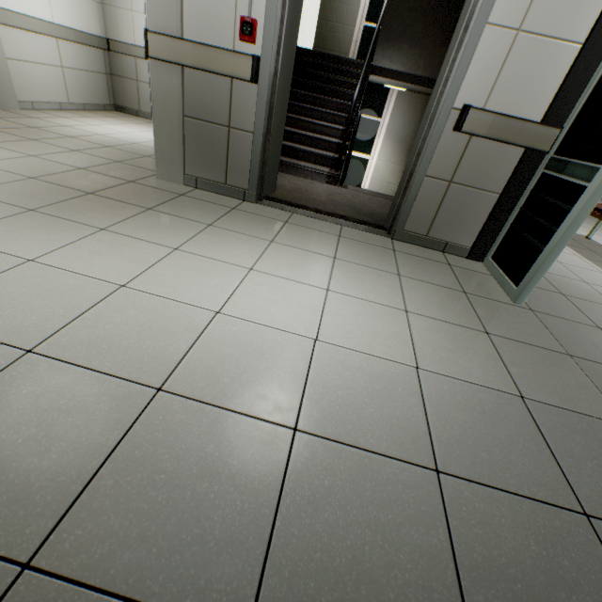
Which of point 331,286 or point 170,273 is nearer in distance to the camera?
point 170,273

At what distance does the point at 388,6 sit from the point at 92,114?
5.19 m

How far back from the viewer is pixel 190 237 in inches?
82.8

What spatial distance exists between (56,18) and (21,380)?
21.3ft

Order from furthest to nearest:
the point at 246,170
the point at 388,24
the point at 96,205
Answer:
the point at 388,24, the point at 246,170, the point at 96,205

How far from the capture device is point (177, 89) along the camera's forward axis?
8.50ft

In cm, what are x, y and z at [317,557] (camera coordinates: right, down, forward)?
(4, 65, 76)

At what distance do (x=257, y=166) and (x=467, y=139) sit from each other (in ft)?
5.86

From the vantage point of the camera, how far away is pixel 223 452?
0.93 m

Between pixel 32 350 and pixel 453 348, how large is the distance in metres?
1.89

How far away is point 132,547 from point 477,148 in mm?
3106

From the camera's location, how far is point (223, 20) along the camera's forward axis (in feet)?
7.59

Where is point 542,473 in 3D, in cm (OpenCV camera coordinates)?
(88, 63, 109)

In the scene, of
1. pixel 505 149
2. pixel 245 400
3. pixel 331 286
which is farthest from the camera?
pixel 505 149

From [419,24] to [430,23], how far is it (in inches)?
6.6

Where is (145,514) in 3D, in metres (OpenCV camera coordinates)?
(-0.40, 0.54, 0.77)

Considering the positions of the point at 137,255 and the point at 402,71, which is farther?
the point at 402,71

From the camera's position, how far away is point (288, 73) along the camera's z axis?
2818 millimetres

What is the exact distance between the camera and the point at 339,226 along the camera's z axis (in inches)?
116

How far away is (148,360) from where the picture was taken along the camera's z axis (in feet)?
3.81

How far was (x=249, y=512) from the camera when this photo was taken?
0.81 m

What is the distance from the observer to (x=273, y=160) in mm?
3168

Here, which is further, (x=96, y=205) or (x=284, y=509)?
(x=96, y=205)
